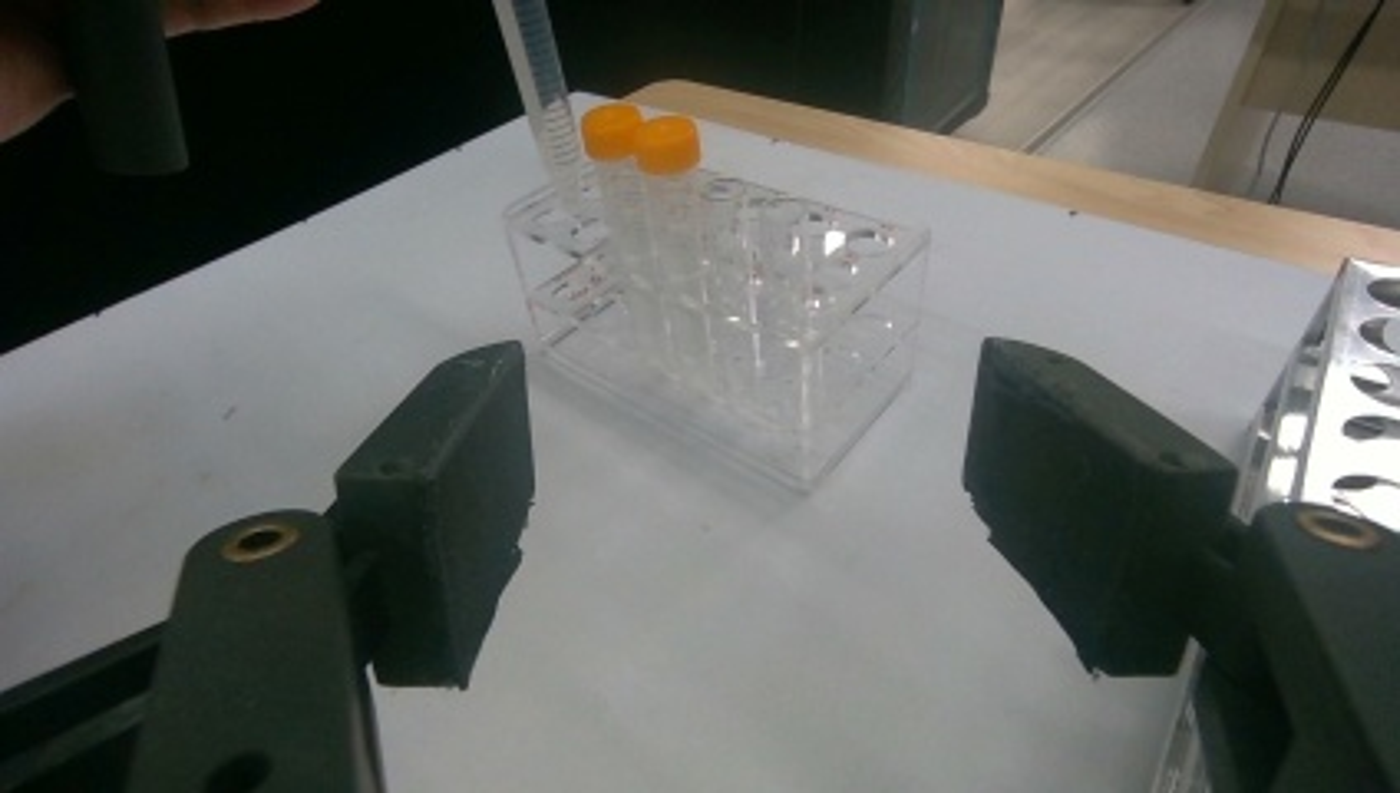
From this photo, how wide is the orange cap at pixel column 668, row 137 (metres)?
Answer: 0.020 metres
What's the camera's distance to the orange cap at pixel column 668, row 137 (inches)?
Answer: 8.8 inches
